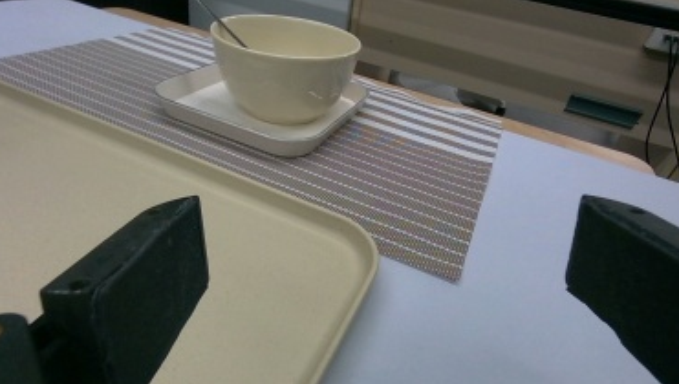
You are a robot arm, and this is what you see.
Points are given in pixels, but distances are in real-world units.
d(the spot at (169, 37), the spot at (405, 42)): 1078 mm
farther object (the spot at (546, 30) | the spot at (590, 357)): the spot at (546, 30)
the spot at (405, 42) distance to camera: 1412 mm
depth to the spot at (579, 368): 179 mm
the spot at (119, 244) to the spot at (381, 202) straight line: 206 mm
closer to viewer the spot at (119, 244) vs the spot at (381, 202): the spot at (119, 244)
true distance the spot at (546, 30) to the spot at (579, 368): 1277 mm
